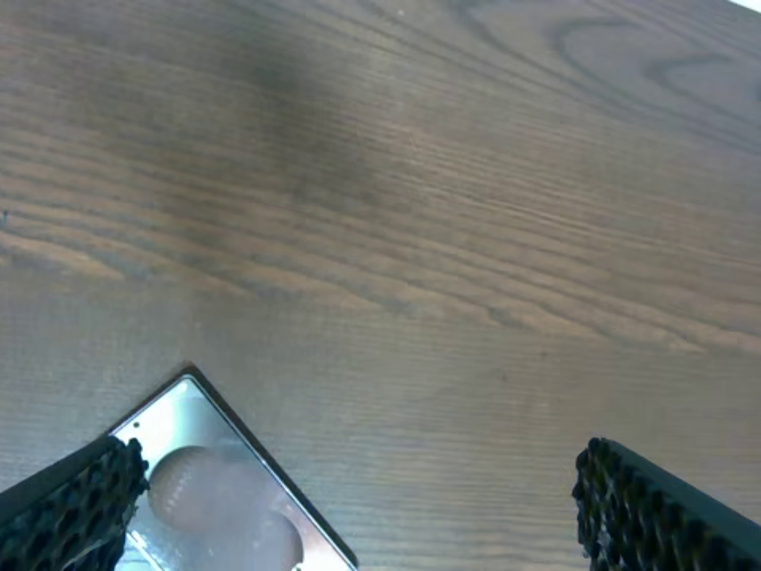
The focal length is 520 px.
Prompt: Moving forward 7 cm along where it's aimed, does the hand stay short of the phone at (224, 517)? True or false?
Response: True

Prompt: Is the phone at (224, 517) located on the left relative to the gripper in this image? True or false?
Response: True

